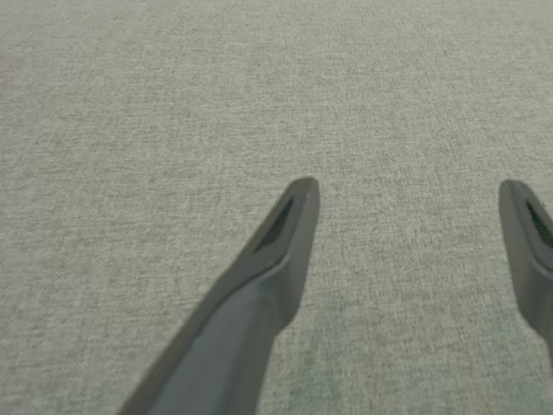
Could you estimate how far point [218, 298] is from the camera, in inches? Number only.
3.1
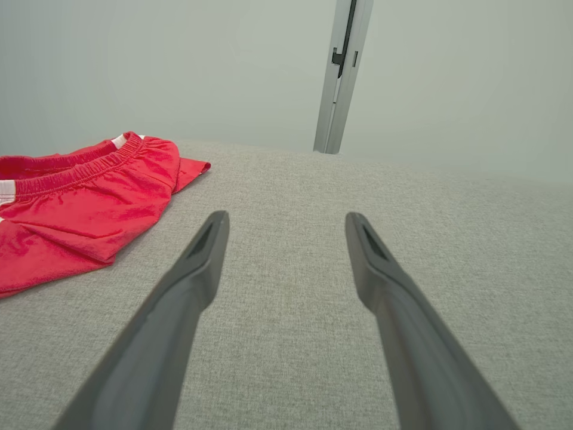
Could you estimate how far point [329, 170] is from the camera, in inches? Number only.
16.3
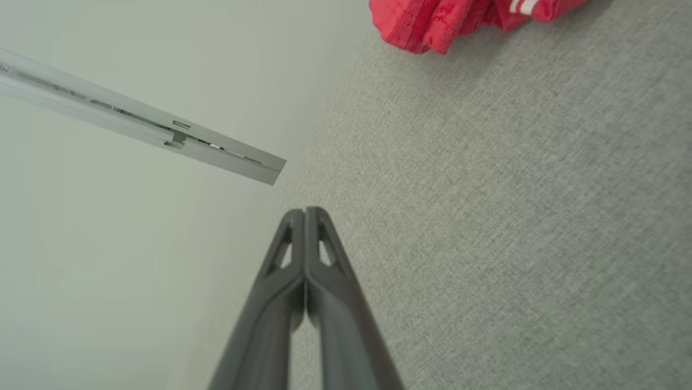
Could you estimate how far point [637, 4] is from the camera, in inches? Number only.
6.3
